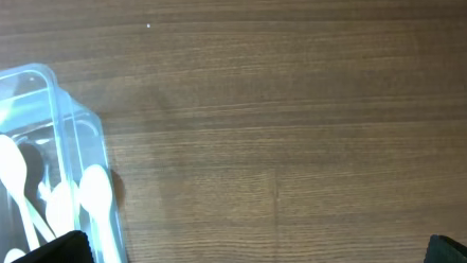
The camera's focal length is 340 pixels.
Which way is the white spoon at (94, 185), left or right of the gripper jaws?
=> left
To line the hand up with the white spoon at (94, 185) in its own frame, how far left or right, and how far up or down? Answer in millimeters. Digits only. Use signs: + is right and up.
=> -164, -126
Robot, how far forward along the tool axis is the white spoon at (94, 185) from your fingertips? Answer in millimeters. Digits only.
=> 213
